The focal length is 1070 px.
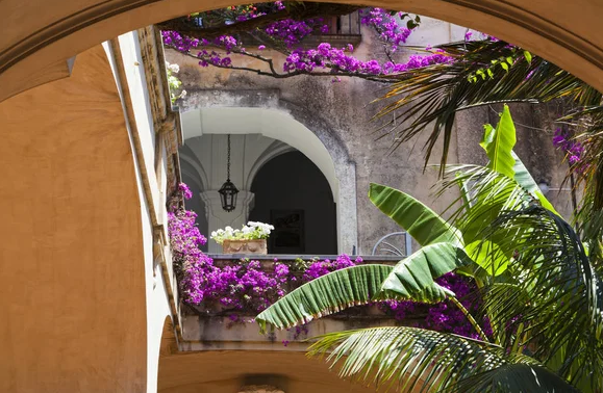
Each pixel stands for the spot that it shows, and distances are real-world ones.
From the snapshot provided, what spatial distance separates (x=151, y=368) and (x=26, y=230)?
188 cm

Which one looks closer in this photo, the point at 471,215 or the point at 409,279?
the point at 471,215

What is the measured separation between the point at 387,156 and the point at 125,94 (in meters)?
8.61

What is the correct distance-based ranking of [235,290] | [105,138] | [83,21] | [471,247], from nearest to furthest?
1. [83,21]
2. [105,138]
3. [471,247]
4. [235,290]

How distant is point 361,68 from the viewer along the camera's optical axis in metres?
14.4

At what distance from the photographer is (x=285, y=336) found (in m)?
12.1

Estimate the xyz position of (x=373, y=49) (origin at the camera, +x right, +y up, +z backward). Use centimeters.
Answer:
(106, 217, -1577)

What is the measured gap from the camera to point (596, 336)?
6.74m

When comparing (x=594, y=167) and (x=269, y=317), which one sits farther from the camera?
(x=269, y=317)

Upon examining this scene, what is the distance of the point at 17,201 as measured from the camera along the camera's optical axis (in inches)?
301

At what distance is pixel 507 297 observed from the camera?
7516 millimetres

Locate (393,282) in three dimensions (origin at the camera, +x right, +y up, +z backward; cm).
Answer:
(74, -69, -868)

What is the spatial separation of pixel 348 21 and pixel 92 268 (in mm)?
8684

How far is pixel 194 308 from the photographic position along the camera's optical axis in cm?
1197

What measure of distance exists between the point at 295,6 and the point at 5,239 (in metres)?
3.84

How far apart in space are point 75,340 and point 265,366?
5533mm

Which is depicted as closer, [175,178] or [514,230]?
[514,230]

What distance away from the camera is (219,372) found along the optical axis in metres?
14.0

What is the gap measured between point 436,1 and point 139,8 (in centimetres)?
90

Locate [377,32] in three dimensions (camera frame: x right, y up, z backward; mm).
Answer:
(1119, 2414, -15788)

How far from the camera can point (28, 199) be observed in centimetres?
758

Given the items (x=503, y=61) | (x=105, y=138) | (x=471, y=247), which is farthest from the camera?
(x=471, y=247)

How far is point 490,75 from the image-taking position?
611 cm
